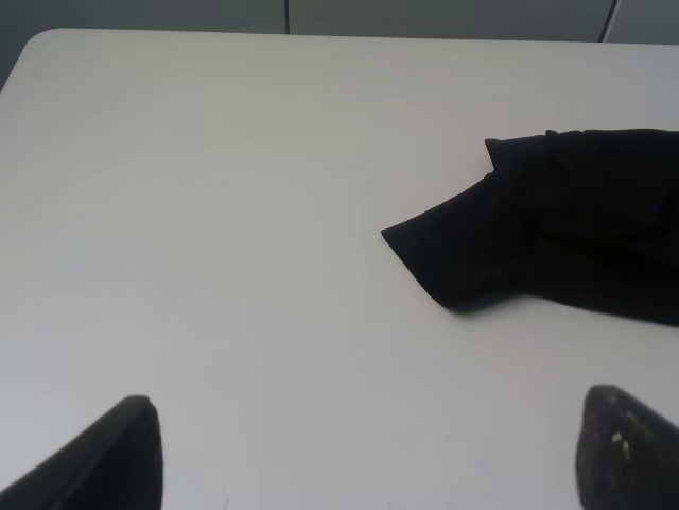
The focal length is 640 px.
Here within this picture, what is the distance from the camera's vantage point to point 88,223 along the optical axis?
49.0 cm

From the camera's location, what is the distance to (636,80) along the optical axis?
64.2cm

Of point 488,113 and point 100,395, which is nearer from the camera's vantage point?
point 100,395

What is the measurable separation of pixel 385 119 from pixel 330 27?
23.4 centimetres

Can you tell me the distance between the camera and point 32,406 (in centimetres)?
39.4

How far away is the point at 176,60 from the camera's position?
0.630m

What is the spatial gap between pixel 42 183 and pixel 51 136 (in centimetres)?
5.6

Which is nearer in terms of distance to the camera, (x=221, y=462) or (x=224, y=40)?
(x=221, y=462)

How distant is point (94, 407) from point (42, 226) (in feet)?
0.531

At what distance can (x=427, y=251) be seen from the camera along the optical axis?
18.85 inches

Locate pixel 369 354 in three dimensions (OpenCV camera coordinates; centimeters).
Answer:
(2.1, 6.8, 42.8)

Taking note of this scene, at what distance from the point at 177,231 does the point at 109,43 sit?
265 mm

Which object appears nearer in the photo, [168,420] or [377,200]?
[168,420]

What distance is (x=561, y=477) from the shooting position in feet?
1.248

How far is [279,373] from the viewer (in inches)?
16.37

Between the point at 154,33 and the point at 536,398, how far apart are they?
0.506 m

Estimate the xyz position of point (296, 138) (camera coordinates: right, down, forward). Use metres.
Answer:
(-0.037, -0.098, 0.563)

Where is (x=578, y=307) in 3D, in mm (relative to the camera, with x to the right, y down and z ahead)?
(170, 39, 459)

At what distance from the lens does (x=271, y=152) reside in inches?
21.68

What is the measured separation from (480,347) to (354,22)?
1.544 ft

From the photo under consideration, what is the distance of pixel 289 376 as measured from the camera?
41.5 cm
